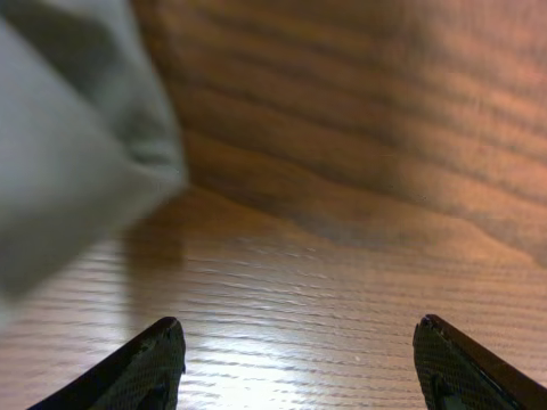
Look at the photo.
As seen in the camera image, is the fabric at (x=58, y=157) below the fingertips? no
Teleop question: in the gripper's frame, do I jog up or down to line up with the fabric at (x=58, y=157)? up
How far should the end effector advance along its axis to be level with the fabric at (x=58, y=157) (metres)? 0.028
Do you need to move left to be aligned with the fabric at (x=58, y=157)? yes
